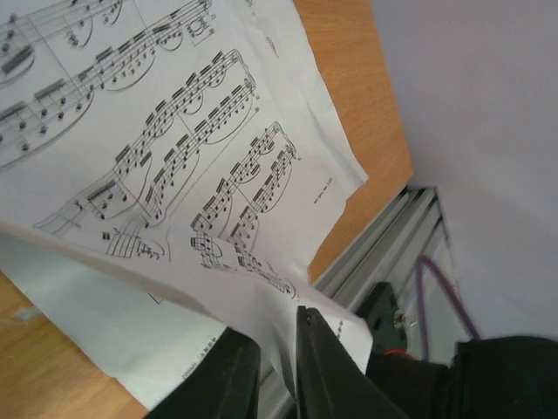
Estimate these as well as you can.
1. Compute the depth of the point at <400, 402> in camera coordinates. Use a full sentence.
Looking through the camera, the point at <400, 402> is about 7.4 inches away.
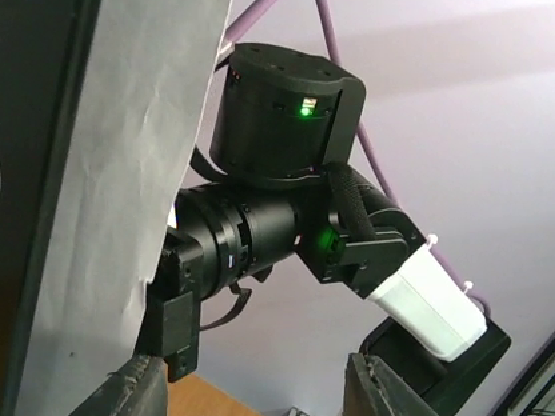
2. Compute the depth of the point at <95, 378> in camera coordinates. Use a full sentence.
Looking through the camera, the point at <95, 378> is about 3.9 inches away.
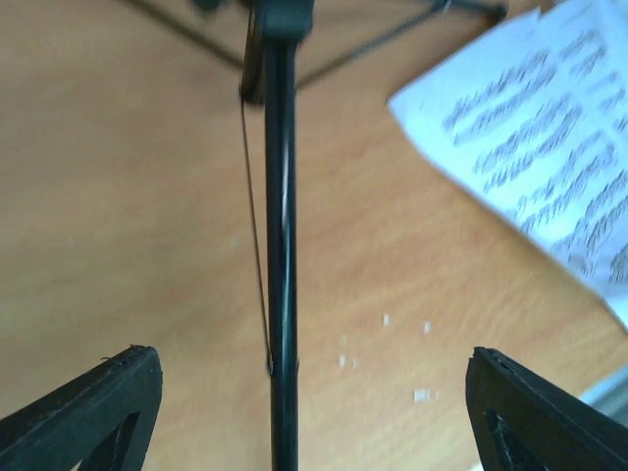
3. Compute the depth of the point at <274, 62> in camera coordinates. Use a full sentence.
Looking through the camera, the point at <274, 62> is about 6.1 inches away.
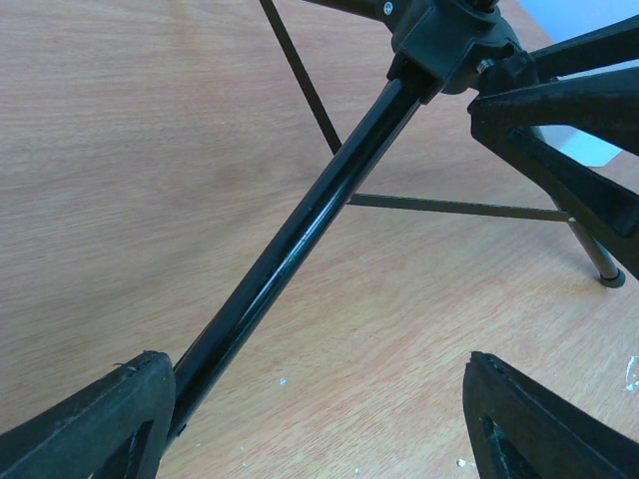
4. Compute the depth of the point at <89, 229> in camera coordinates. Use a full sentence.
Looking through the camera, the point at <89, 229> is about 8.6 inches away.
